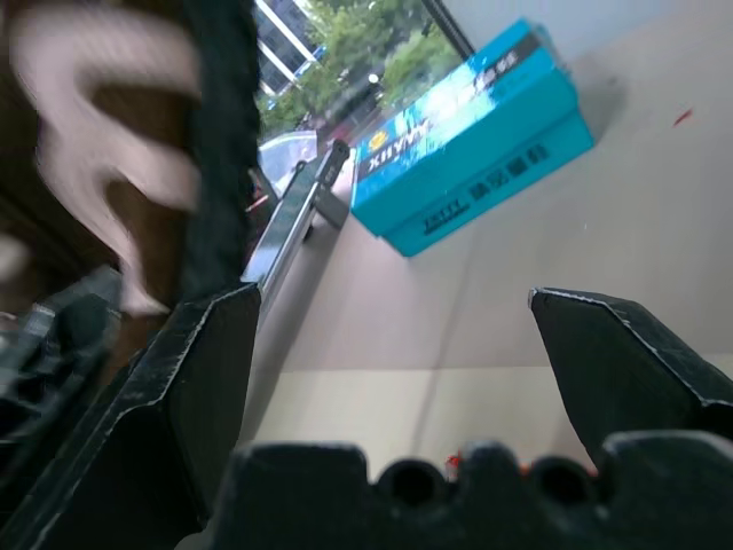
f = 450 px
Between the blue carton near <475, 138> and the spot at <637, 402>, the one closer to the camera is the spot at <637, 402>.
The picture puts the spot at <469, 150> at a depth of 408 millimeters.
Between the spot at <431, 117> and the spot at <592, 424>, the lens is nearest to the spot at <592, 424>.
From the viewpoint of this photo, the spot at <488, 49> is 460 millimeters away.
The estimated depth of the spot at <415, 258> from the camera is 496 millimeters.
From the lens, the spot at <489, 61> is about 444 millimeters away.
